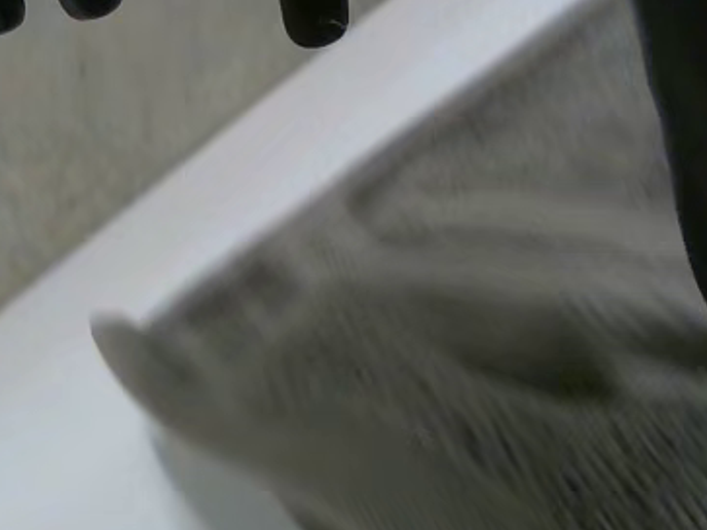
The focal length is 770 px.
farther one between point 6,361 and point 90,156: point 90,156
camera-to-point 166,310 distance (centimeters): 37.6
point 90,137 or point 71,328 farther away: point 90,137
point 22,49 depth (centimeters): 51.5
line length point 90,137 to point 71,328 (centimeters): 17.4
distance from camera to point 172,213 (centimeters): 49.5
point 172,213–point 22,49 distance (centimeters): 16.4
